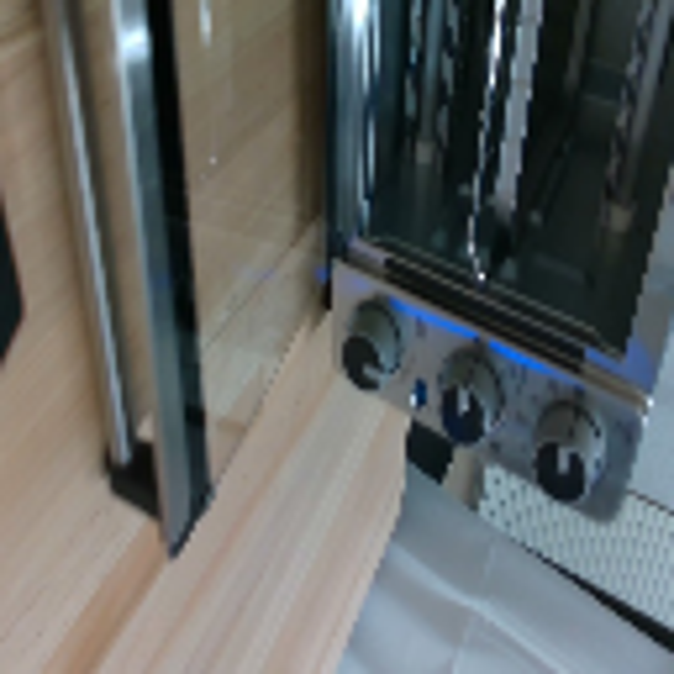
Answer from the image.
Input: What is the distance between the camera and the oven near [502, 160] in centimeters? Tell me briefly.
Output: The camera sees the oven near [502, 160] at a depth of 37.8 cm.
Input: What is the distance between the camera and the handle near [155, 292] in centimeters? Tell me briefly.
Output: The camera sees the handle near [155, 292] at a depth of 22.3 cm.
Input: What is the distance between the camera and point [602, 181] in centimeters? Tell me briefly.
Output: The camera sees point [602, 181] at a depth of 46.9 cm.
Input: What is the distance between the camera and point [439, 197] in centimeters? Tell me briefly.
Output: The camera sees point [439, 197] at a depth of 44.8 cm.
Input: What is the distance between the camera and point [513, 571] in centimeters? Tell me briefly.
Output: The camera sees point [513, 571] at a depth of 85.9 cm.
